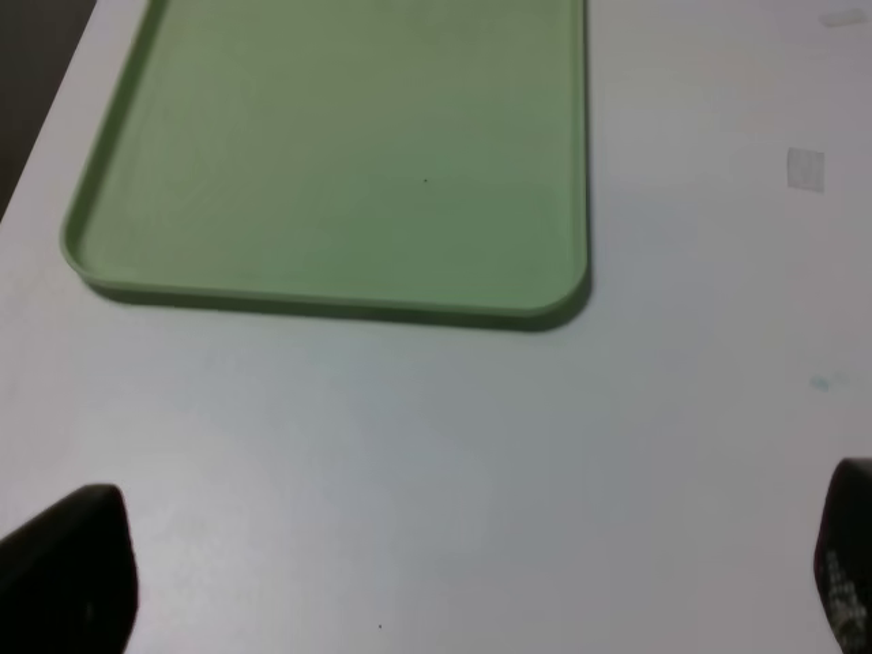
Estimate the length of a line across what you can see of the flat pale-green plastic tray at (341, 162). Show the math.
True span: about 27.6 cm
Edges: (87, 165), (587, 165)
Apparent span = 587 - 87 = 500 px
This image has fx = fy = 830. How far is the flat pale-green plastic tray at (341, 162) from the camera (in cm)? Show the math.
Distance from the camera = focal length * true span / apparent span = 830 * 27.6 / 500 = 45.8 cm
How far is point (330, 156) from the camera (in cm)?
47.3
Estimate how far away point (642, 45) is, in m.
0.525
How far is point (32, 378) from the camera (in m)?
0.401
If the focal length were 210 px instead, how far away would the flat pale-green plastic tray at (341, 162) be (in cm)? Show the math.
Distance from the camera = focal length * true span / apparent span = 210 * 27.6 / 500 = 11.6 cm
